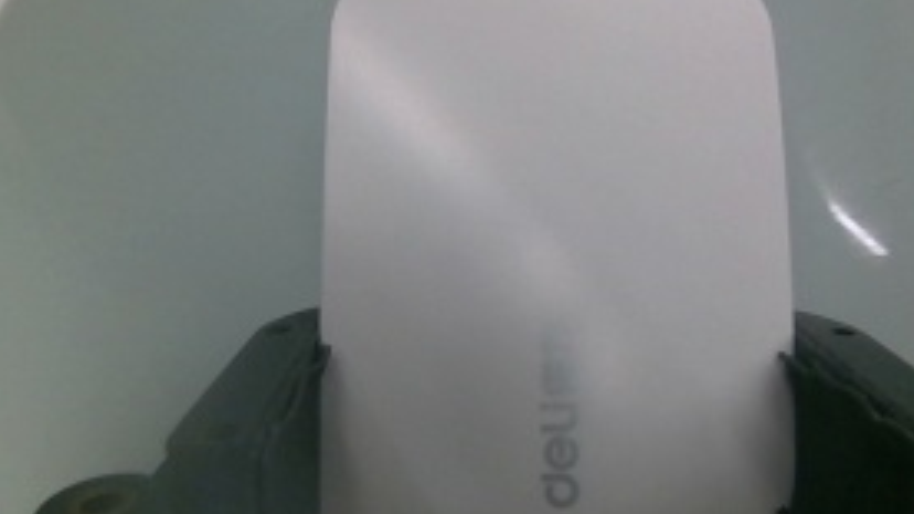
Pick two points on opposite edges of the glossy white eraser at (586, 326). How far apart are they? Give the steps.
Real size ≈ 5.7 cm
Endpoints: (322, 326), (789, 326)
Size in pixels = 789 - 322 = 467 px
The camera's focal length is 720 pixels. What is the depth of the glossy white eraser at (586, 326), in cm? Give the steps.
Distance from the camera = focal length * real size / size in pixels = 720 * 5.7 / 467 = 8.8 cm
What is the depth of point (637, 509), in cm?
8.5
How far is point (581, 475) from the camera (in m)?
0.085
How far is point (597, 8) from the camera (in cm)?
9.4
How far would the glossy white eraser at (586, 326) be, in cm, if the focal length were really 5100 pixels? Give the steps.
Distance from the camera = focal length * real size / size in pixels = 5100 * 5.7 / 467 = 62.2 cm
